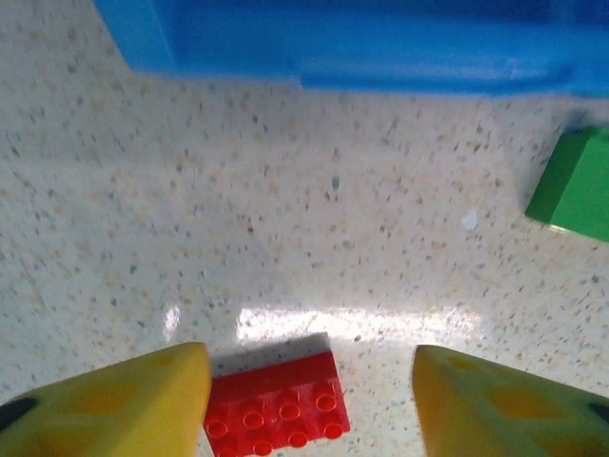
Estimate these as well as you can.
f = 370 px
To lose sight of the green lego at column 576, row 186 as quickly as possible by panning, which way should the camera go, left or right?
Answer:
left
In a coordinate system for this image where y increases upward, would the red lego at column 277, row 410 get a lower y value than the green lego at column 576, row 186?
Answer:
yes
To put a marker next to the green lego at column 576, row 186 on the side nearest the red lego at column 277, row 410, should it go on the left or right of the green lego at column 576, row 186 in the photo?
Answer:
left
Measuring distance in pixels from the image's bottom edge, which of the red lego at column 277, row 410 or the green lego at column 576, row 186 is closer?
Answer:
the red lego
